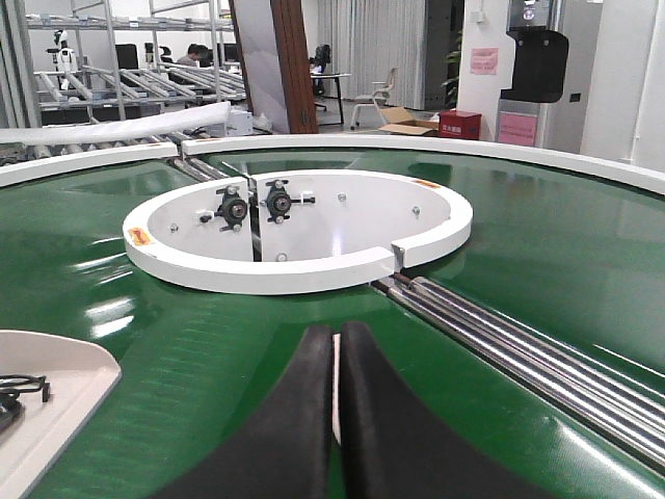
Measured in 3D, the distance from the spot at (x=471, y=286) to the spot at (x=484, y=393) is 25 centimetres.
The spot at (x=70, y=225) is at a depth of 100 centimetres.
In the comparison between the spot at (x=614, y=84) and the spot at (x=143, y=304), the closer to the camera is the spot at (x=143, y=304).
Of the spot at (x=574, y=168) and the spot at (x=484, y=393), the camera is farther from the spot at (x=574, y=168).
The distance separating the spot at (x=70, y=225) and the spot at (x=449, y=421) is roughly 83 centimetres.
